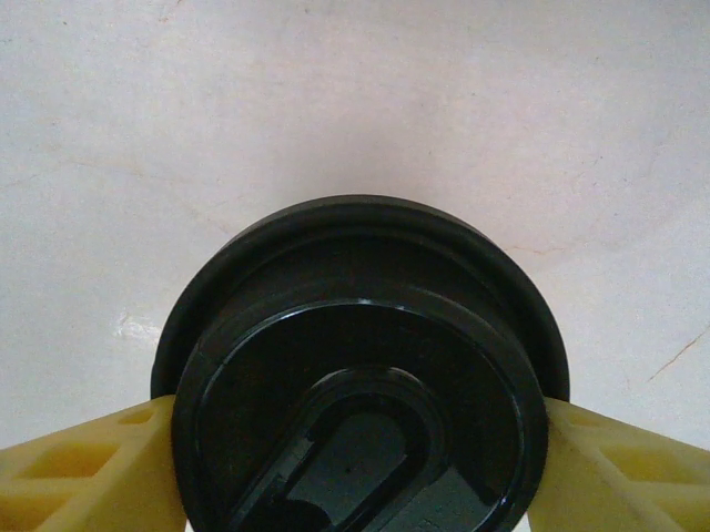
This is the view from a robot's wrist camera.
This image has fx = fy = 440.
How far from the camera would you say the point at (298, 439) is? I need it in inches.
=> 3.0in
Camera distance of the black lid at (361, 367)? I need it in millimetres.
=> 77mm
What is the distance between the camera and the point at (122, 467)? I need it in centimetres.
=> 6.4cm
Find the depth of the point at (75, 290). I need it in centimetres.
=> 20.1cm
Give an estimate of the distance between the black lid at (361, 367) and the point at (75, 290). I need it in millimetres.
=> 180mm
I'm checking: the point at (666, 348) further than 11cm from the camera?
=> yes
